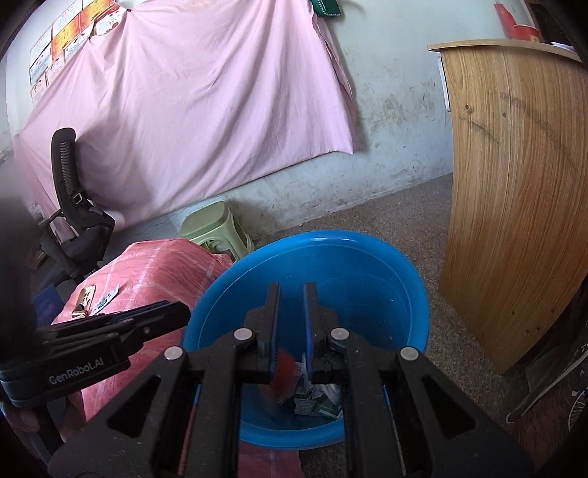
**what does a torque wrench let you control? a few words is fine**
how tightly a bolt is turned

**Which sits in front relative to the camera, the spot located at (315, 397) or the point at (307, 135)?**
The spot located at (315, 397)

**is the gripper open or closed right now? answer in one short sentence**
the gripper is open.

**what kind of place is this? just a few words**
a room with worn, painted walls

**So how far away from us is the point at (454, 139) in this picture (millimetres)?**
360 mm

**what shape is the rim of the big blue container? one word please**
round

